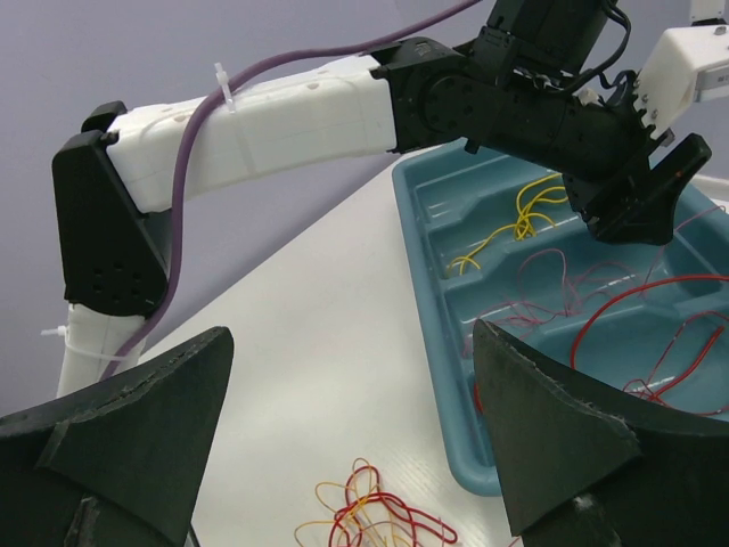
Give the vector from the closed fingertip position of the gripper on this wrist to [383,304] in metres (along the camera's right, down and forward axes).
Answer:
(0.028, 0.019, 0.472)

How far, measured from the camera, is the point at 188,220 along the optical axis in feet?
2.362

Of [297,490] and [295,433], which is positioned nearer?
[297,490]

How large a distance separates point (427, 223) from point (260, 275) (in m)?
0.317

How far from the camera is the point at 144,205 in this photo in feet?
0.960

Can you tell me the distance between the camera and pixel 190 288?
762mm

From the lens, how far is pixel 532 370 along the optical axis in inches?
3.86

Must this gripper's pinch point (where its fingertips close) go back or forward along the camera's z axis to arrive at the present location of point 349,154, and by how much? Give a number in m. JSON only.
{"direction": "forward", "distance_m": 0.155}

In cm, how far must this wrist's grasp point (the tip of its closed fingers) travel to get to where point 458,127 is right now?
20.5

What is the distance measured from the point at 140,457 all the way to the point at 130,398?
0.013 m

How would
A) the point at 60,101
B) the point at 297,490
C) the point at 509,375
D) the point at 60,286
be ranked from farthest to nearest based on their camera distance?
the point at 60,286, the point at 60,101, the point at 297,490, the point at 509,375

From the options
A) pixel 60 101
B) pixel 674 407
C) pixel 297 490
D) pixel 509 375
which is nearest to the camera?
pixel 509 375

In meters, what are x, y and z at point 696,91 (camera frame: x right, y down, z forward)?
(0.205, -0.115, 0.277)

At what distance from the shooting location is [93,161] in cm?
27.2

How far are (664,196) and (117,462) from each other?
38.4 cm

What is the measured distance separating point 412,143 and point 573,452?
0.260 m

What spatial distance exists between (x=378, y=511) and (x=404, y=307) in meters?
0.260

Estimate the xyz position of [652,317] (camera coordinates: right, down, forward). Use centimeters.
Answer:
(25.6, 3.6, 40.1)

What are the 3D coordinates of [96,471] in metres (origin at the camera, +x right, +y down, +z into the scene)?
(-0.045, 0.032, 0.074)

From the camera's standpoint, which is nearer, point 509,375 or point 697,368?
point 509,375

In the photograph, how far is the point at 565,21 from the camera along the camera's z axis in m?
0.285

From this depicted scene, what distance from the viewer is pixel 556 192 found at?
59.0 cm

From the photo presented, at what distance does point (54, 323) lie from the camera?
2.153ft

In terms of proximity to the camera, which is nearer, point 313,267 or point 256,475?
point 256,475

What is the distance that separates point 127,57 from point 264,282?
1.235 feet

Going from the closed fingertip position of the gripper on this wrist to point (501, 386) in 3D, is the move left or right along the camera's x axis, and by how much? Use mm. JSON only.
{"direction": "right", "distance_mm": 40}

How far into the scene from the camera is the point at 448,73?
0.284 m
